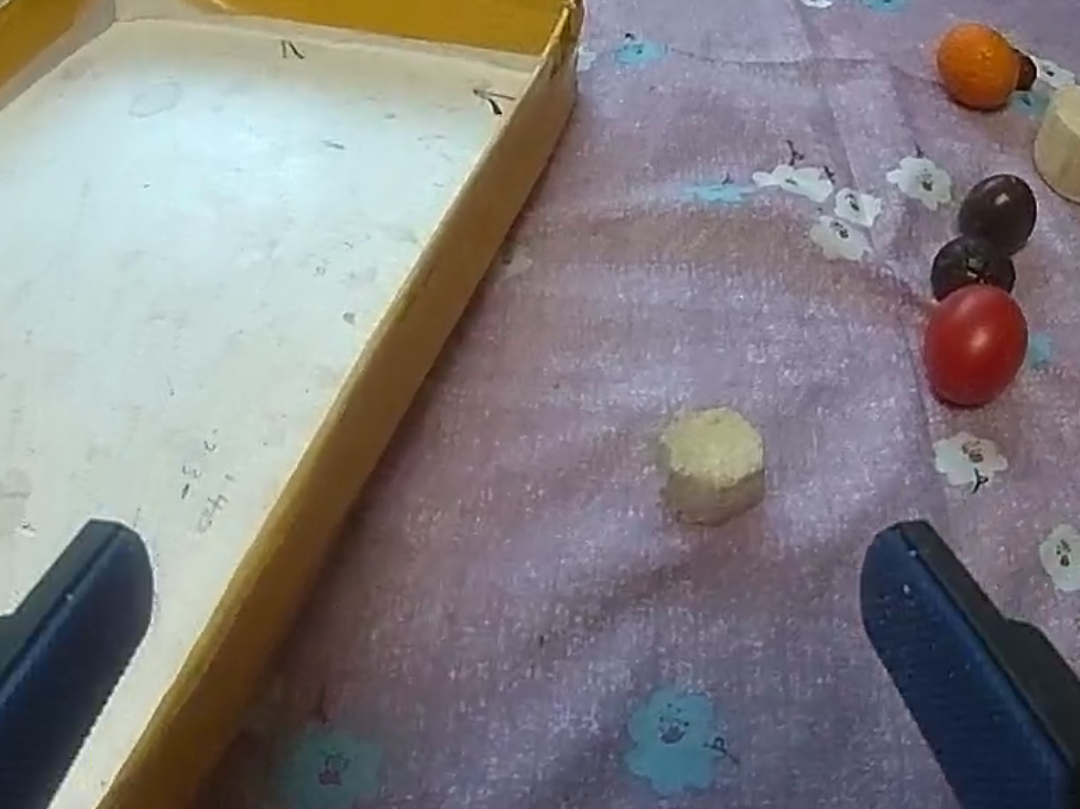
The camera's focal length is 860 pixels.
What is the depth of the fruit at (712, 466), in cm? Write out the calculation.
Actual span ≈ 2.6 cm
Opposite edges: (705, 409), (720, 523)
Span in pixels = √((720 − 705)² + (523 − 409)²) = 115 px
Depth = focal length × actual span ÷ span in pixels = 860 × 2.6 ÷ 115 = 19.4 cm
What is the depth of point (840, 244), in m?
0.239
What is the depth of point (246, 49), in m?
0.340
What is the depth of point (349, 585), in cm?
18.1
